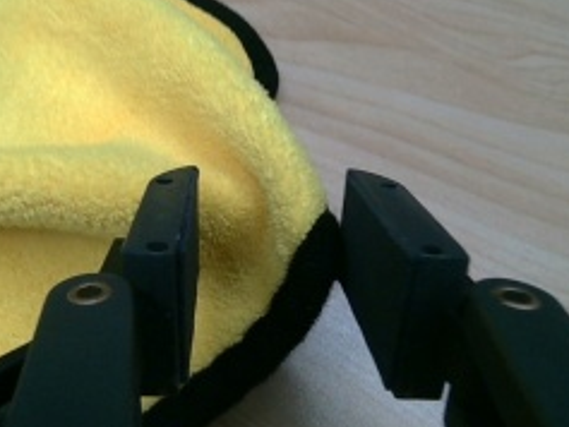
(1) Who is nearer to the camera, the point at (390,111) or the point at (61,157)?
Solution: The point at (61,157)
(2) Relative to the camera, is the point at (356,260) farther off than the point at (255,22)?
Solution: No
(3) Estimate depth: the point at (231,365). Use mm.
Solution: 103mm
(4) Range to the point at (166,99), in mm?
Solution: 139mm
(5) Distance of the point at (368,269) from the lens, in mm?
Solution: 90mm
(6) What's the spatial distance between the point at (255,22) and the point at (356,260), in mm?
Solution: 133mm
